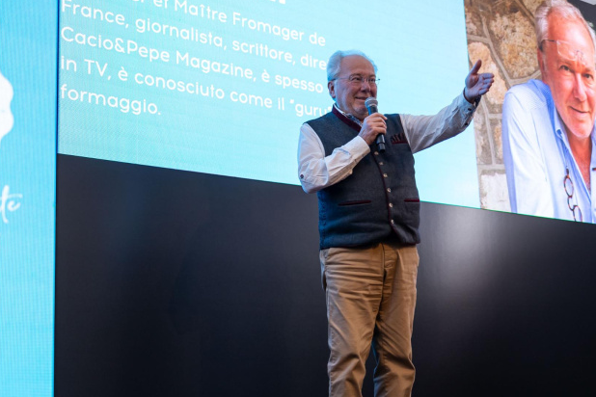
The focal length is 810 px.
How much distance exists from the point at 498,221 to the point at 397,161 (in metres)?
1.50

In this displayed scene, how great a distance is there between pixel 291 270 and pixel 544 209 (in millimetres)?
1602

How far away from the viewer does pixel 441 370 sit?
11.3 feet

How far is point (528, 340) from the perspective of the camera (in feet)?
12.4

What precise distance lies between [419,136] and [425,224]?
3.22 feet

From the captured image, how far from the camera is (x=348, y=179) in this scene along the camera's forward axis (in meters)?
2.38

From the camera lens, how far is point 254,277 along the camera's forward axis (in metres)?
3.00

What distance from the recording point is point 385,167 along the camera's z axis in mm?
2424

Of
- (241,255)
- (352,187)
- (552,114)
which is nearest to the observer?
(352,187)

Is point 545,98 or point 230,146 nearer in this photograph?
point 230,146

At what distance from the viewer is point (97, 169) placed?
2731mm

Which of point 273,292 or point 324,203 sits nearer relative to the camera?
point 324,203

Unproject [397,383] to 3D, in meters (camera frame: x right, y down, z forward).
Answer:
(0.29, 0.54, 2.37)

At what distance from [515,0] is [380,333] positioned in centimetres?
264

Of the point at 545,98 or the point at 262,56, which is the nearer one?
the point at 262,56

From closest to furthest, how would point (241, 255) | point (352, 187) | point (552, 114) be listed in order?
point (352, 187)
point (241, 255)
point (552, 114)

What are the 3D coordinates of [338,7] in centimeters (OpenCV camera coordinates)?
(18, -83, 352)

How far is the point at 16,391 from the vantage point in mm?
1396

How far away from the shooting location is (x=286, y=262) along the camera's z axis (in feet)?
10.2

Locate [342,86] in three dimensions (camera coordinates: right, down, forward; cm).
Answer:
(14, -35, 252)

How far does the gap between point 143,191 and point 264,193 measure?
50 cm

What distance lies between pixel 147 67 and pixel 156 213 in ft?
1.73

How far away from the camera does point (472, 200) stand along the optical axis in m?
3.77
